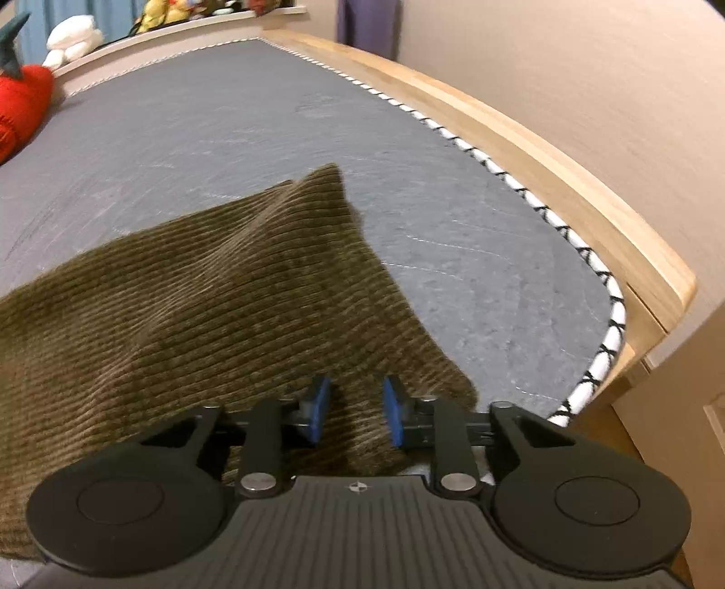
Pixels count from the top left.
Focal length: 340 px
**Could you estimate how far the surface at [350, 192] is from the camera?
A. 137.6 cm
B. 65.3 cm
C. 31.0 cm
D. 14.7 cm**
C. 31.0 cm

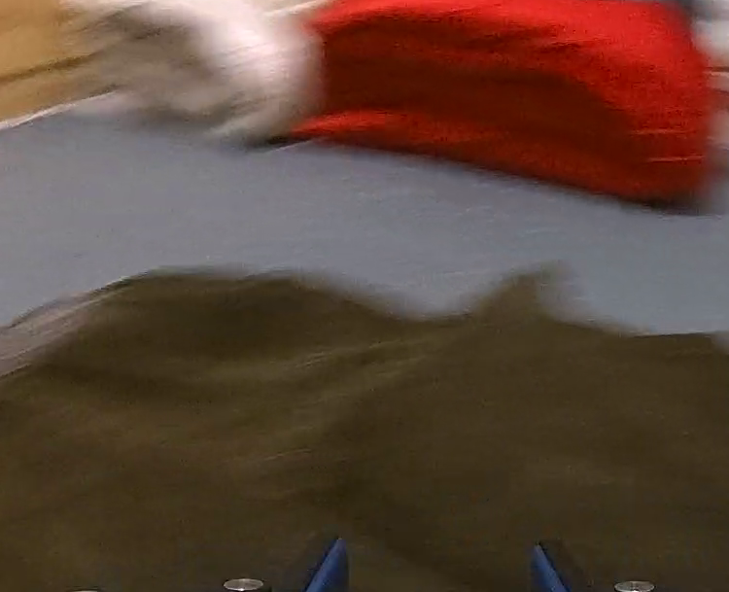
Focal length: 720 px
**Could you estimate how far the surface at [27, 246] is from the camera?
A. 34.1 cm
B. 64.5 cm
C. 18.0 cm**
B. 64.5 cm

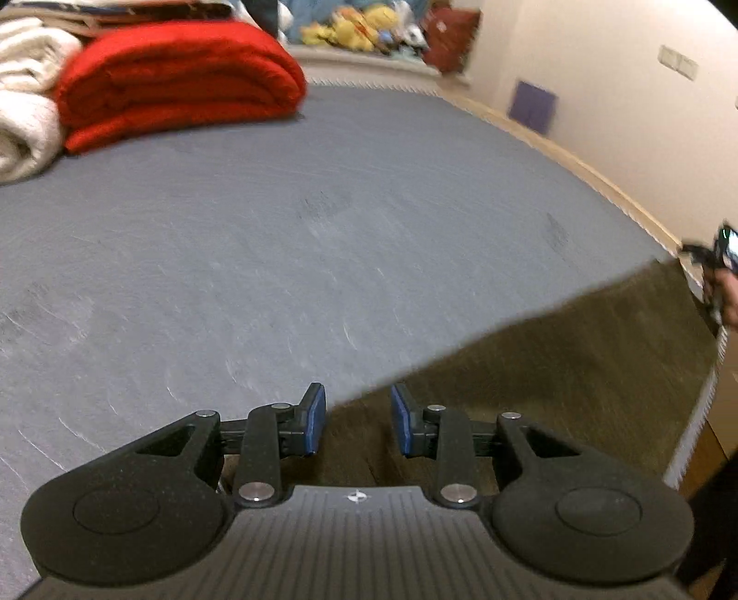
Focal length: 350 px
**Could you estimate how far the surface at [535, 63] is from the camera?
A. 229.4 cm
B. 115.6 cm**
B. 115.6 cm

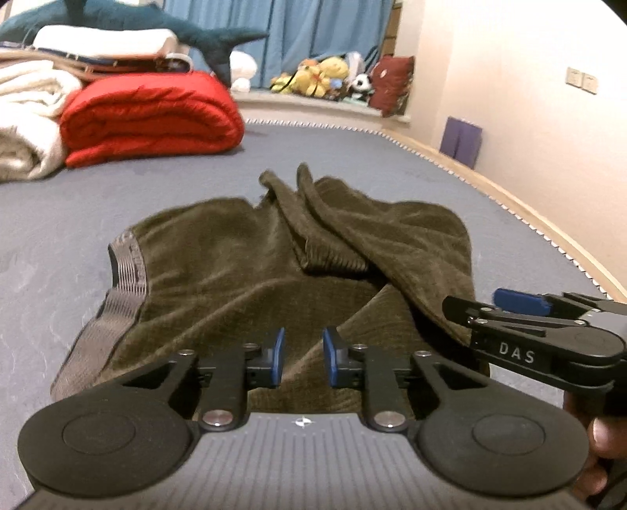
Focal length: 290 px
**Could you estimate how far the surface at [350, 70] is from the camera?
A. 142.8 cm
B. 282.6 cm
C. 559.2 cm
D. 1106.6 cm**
A. 142.8 cm

